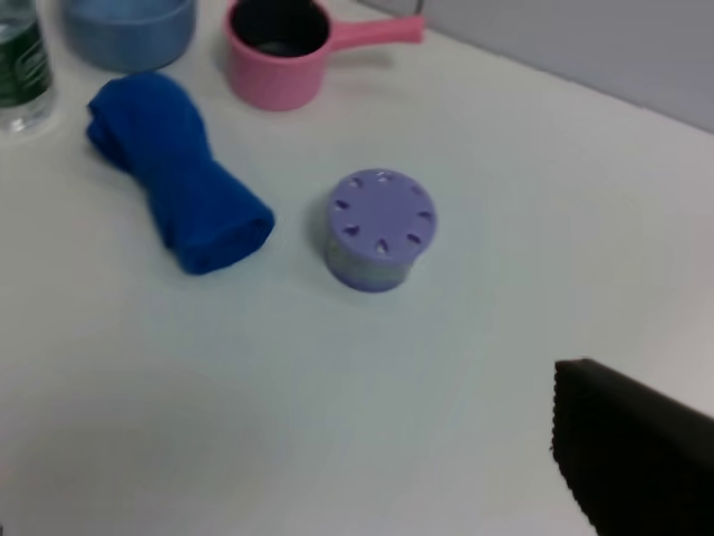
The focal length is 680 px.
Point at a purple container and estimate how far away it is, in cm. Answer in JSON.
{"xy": [379, 229], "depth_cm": 42.1}
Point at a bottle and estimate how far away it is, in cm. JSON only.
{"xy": [20, 67], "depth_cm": 44.6}
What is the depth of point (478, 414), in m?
0.415
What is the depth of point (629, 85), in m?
0.602
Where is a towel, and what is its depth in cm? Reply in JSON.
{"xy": [173, 190], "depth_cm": 42.7}
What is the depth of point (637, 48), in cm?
57.5
